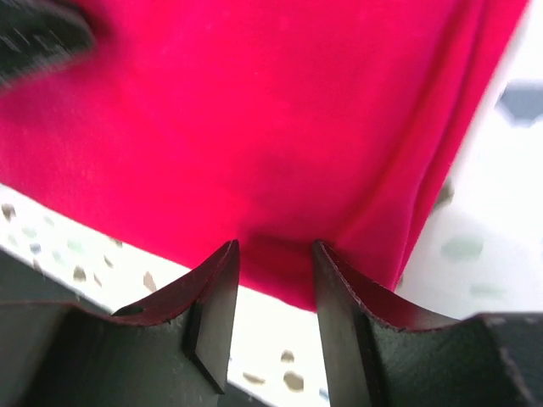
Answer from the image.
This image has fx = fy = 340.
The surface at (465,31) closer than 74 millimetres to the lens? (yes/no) no
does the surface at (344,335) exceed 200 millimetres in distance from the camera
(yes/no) no
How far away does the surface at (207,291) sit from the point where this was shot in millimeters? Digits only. 88
